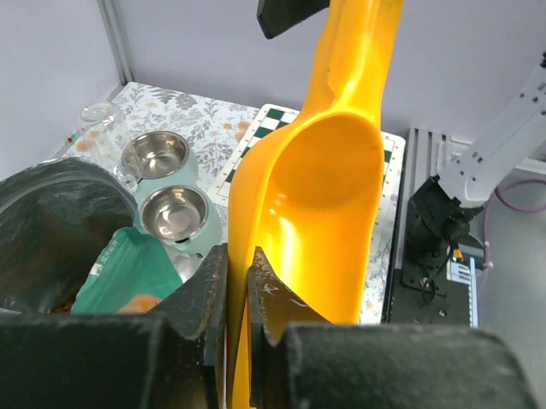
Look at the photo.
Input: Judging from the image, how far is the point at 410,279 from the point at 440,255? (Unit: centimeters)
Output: Approx. 7.2 centimeters.
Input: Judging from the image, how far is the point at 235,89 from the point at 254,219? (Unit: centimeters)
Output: Approx. 87.0 centimeters.
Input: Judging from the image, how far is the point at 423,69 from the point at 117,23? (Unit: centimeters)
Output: Approx. 70.0 centimeters.
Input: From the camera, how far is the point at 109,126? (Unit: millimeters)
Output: Approx. 591 millimeters.
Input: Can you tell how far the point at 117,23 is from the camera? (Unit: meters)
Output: Approx. 0.863 meters.
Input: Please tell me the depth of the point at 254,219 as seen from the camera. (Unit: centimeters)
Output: Approx. 11.7 centimeters.
